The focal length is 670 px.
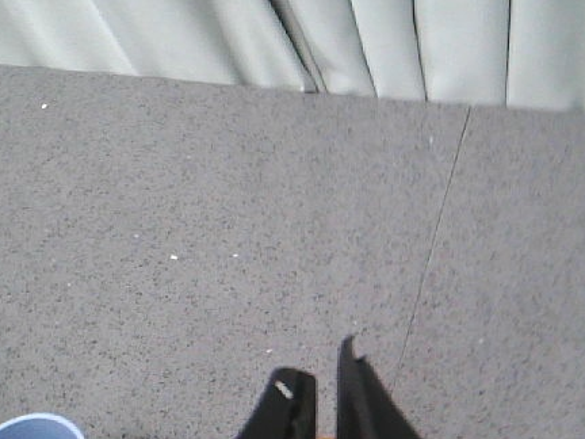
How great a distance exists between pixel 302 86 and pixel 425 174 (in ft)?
0.532

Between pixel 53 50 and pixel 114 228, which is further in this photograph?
pixel 53 50

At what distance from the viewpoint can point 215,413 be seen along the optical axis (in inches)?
18.21

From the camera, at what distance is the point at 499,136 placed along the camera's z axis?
570 mm

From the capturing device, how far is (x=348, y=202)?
22.00 inches

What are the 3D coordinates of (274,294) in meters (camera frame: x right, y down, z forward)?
(-0.014, 0.058, 0.515)

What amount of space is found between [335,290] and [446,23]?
233 mm

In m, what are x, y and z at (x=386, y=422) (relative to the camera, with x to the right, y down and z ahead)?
(0.013, 0.028, 0.090)

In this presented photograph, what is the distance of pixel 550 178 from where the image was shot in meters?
0.532

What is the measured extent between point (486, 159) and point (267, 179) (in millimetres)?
190

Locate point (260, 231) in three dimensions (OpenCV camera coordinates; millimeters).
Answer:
(-27, 10, 558)

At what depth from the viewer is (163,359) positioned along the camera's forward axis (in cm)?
49.9

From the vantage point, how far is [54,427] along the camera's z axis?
1.213ft

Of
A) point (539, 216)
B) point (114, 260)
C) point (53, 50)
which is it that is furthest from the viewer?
point (53, 50)

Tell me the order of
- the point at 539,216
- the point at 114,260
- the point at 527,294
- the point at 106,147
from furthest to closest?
the point at 106,147 > the point at 114,260 > the point at 539,216 > the point at 527,294

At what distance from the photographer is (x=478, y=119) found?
0.587 m

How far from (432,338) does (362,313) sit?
0.055 metres

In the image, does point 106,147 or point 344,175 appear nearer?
point 344,175

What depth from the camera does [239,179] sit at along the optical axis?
60.1 cm

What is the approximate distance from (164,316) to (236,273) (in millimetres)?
65

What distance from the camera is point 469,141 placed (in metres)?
0.573

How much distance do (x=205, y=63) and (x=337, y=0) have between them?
170mm

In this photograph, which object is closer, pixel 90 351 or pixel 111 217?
pixel 90 351
